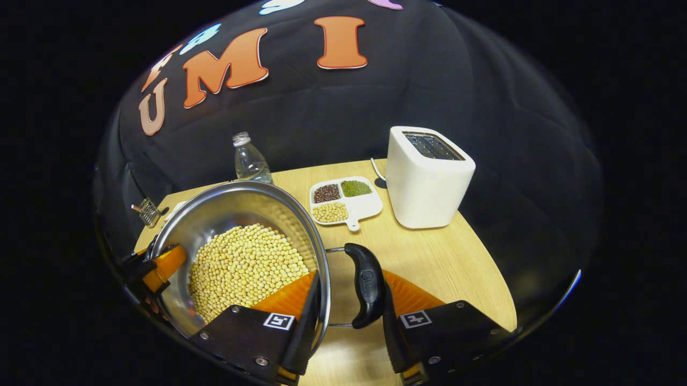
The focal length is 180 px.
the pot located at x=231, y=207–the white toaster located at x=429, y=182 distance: 28.5 cm
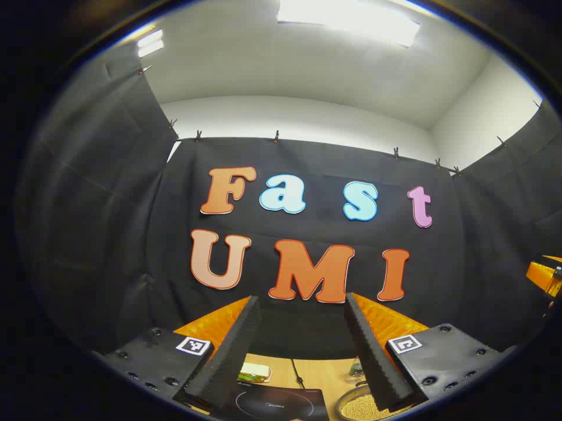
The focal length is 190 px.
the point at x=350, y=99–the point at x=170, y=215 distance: 259.5 cm
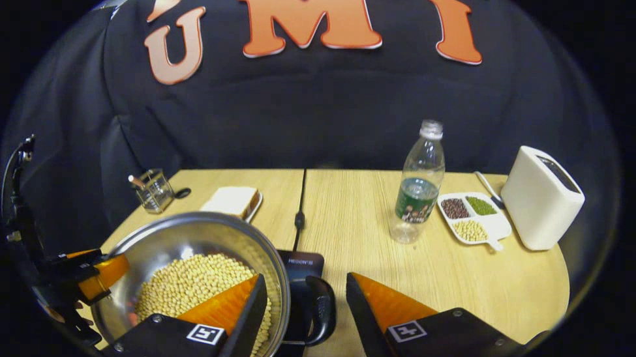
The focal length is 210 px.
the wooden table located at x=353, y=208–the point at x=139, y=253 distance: 39.5 cm
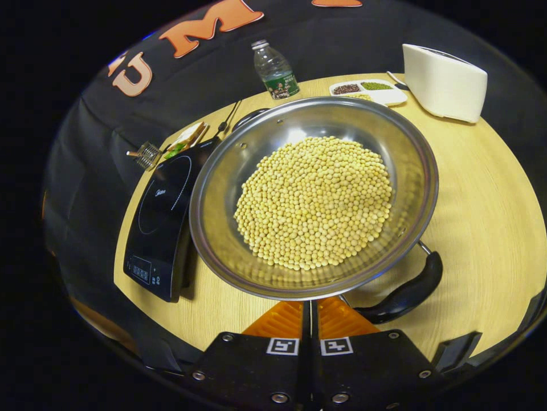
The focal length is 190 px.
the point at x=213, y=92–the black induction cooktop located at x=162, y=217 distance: 61.6 cm
